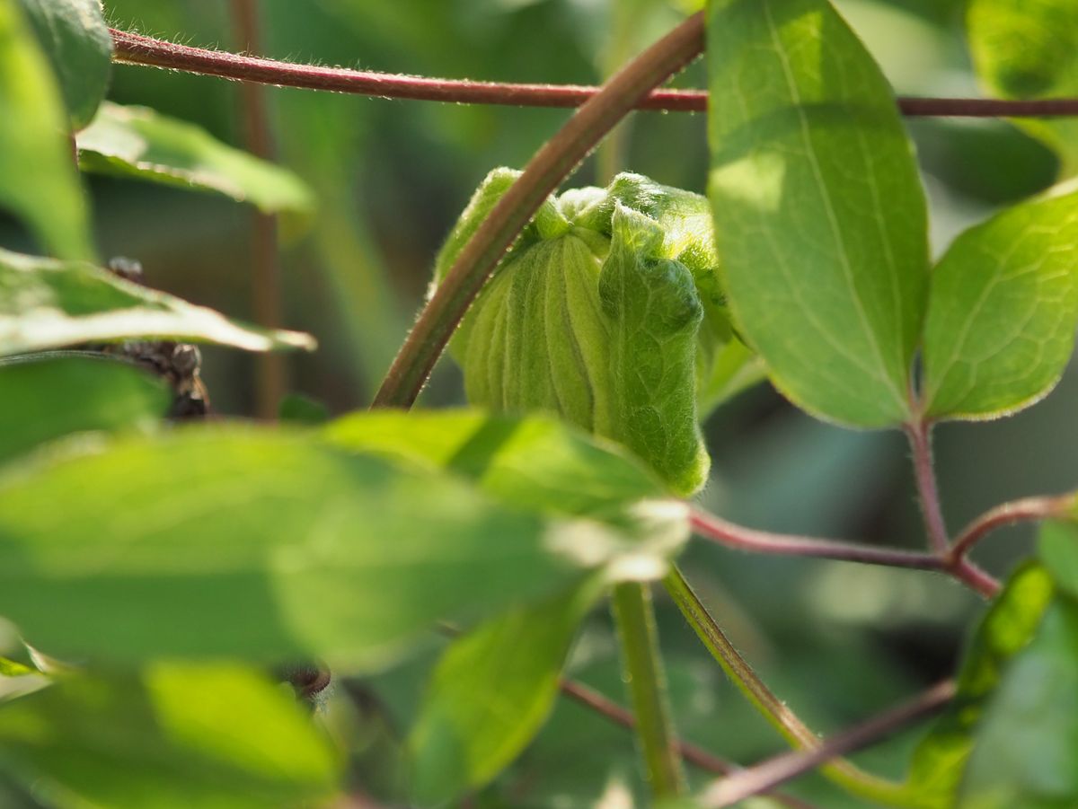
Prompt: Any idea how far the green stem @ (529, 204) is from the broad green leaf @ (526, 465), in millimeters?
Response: approximately 32 millimeters

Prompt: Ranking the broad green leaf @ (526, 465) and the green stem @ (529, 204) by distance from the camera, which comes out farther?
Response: the green stem

